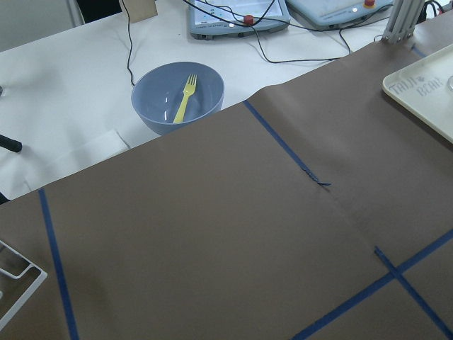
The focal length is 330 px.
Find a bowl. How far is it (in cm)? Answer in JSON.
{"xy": [158, 91], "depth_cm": 73.5}
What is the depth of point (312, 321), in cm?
41.3
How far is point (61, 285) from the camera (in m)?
0.454
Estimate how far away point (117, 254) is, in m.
0.477
